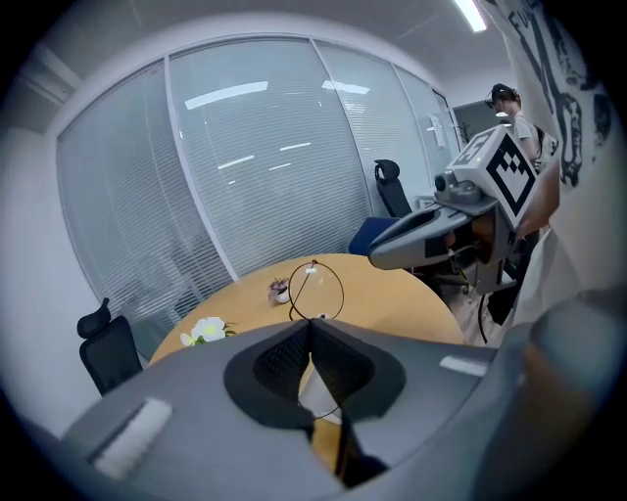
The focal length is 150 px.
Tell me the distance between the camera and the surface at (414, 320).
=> ~27.7 cm
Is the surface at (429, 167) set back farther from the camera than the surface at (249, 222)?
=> yes
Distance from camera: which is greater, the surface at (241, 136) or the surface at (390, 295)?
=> the surface at (241, 136)
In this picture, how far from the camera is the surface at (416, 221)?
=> ~16.1 cm
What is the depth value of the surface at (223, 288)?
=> ~76.0 cm
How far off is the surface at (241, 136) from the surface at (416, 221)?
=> ~93.7 cm
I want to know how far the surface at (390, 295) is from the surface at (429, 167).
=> ~194.6 cm
